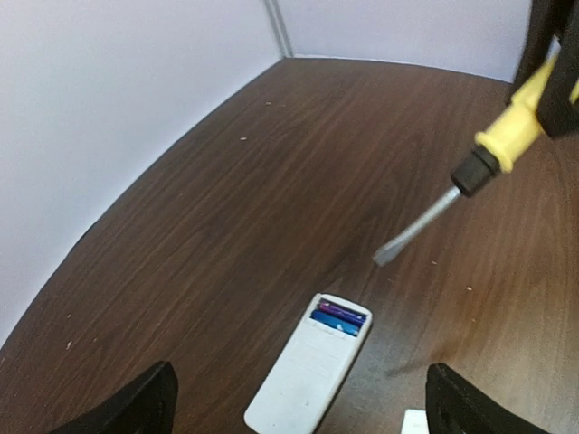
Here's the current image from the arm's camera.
How far ahead of the fingertips is the white remote control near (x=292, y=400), measured along the gripper's pointing direction? Give it in cm. Just the number.
Answer:
7.1
how far is the screwdriver off the gripper line vertically in the hand cam
Give it in cm.
Answer:
up 8.3
so is the screwdriver left of the tool tip or what
Yes or no?
Answer:
No.
What advance is still needed to bring the fingertips level with the screwdriver? Give it in cm. Just the number.
Answer:
3.7
The gripper should point straight at the white remote control. How far must it move in each in-plane direction? Give it in cm.
Answer:
left 0.5, then down 11.9
